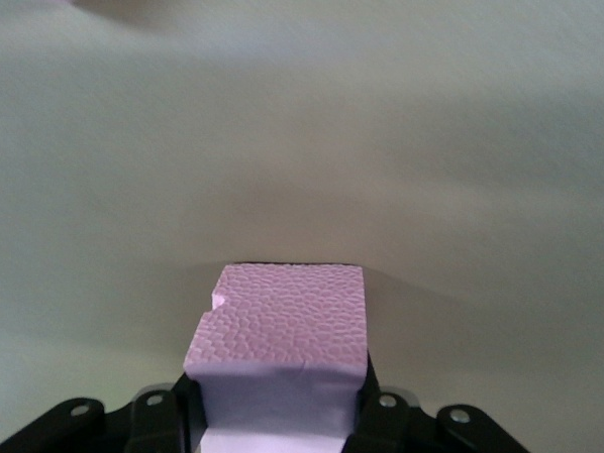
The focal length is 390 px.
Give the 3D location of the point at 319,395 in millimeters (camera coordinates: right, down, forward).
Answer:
(5, 51, 117)

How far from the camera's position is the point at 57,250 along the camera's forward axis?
0.187 m

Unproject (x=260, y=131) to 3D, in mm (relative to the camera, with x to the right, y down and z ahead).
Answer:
(-16, -36, 150)

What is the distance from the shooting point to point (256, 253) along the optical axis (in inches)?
6.78

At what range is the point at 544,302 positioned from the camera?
163mm

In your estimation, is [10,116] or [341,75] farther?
[10,116]

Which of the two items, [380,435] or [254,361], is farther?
[254,361]

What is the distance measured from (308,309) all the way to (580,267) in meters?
0.113

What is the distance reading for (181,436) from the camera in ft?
0.308

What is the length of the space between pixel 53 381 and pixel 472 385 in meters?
0.231

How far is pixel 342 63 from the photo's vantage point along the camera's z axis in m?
0.136

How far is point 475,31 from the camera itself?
0.127 metres

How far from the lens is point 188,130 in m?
0.154

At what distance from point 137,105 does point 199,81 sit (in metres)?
0.027

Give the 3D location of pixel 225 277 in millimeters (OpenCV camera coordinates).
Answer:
(-30, 20, 156)

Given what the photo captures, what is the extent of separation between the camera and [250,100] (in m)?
0.145

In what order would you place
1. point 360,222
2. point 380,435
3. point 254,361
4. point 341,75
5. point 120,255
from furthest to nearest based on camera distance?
point 120,255 → point 360,222 → point 341,75 → point 254,361 → point 380,435

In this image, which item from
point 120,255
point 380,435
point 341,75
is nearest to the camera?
point 380,435

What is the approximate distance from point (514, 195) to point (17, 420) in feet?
1.014

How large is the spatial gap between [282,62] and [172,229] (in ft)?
0.279

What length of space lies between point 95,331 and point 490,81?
21.5cm

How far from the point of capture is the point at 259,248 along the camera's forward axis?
0.561 ft
